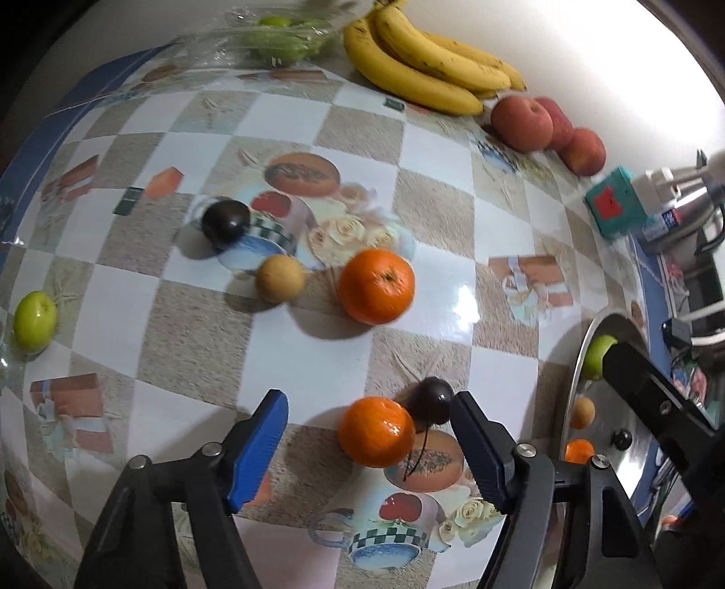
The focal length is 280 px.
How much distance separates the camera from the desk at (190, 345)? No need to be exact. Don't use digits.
Thirteen centimetres
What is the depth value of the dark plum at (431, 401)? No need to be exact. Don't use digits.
Fourteen centimetres
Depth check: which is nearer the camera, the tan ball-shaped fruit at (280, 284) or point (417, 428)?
The tan ball-shaped fruit at (280, 284)
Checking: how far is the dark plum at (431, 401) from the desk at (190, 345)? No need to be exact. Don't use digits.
Thirteen centimetres
